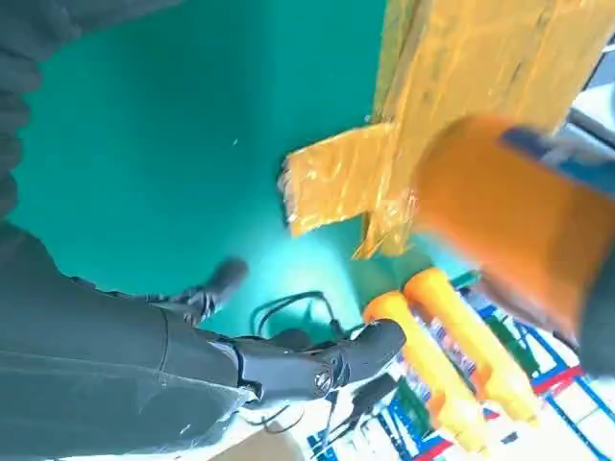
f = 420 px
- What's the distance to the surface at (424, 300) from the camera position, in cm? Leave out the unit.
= 78
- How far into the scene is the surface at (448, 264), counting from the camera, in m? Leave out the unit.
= 0.87
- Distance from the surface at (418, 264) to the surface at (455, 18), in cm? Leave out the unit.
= 47
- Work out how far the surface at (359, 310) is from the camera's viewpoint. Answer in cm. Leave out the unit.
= 82
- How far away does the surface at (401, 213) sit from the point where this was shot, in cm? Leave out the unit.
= 62
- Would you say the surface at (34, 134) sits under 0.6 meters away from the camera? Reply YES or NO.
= YES.
